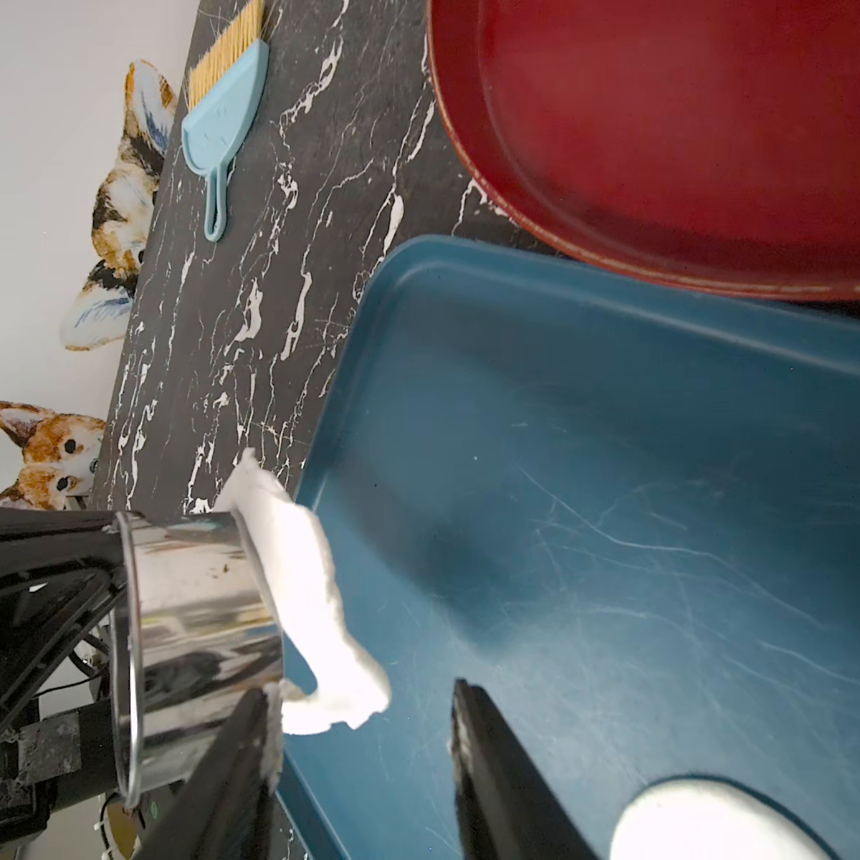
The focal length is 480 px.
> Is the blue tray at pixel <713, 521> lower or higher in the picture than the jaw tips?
higher
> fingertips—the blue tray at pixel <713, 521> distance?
115 mm
